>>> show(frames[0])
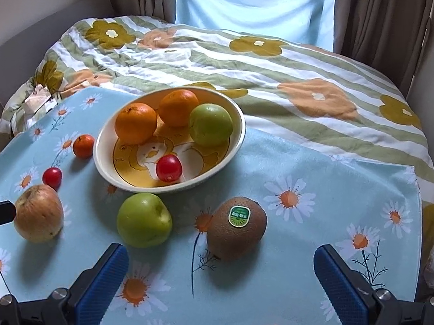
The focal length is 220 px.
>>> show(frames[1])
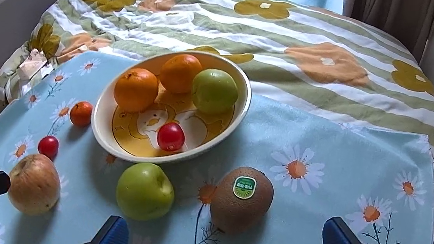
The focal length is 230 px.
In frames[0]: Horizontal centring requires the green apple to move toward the right.
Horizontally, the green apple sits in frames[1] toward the left.
